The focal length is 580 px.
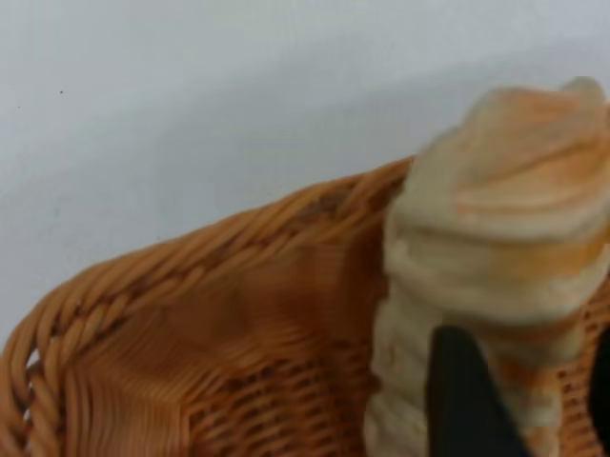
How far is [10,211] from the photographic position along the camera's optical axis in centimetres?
19.1

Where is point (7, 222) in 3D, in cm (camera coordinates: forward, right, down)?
(18.9, -9.8, -0.4)

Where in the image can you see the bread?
(496,276)

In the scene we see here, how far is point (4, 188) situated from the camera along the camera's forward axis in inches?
7.56

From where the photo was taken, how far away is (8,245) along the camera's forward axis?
0.614 feet

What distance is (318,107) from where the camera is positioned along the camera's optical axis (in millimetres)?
222

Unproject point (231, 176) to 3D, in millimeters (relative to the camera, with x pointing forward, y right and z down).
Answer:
(205, -28, -21)

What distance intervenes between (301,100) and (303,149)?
0.023 metres

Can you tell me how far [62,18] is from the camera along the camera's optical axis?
0.707 feet

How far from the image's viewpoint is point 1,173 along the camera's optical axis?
193mm

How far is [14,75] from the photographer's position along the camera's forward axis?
206mm

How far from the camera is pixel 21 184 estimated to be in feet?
0.637
